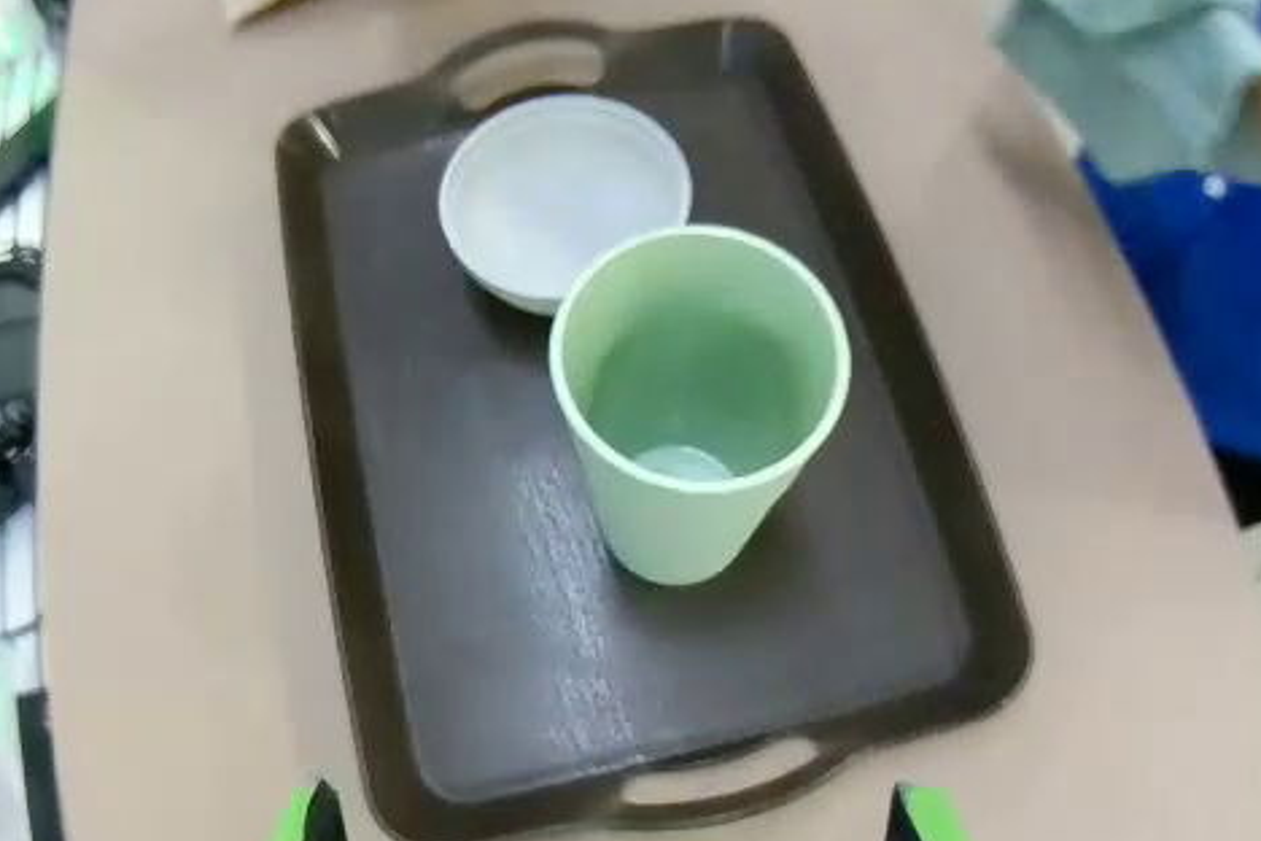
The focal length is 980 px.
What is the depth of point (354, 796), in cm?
40.6
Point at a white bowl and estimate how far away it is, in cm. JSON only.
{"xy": [567, 176], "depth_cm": 46.5}
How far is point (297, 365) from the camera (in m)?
0.440
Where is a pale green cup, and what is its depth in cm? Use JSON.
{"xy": [696, 343], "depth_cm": 34.6}
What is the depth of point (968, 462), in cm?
41.0
